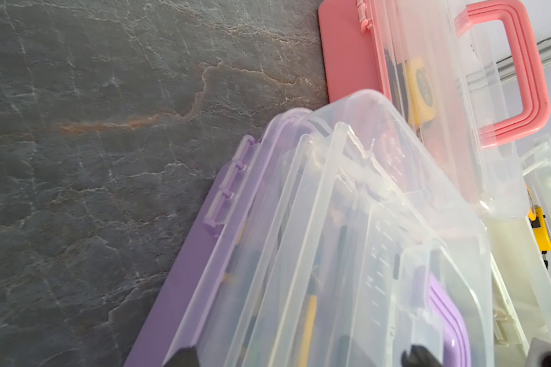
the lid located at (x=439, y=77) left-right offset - Right 12cm.
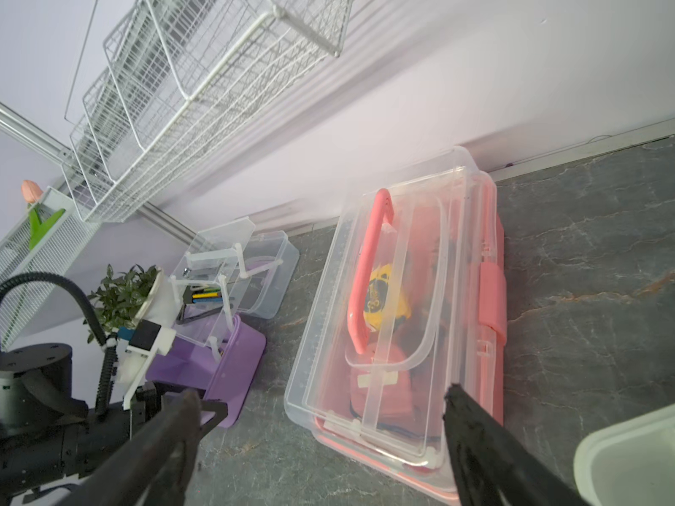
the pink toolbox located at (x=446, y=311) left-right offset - Right 9cm.
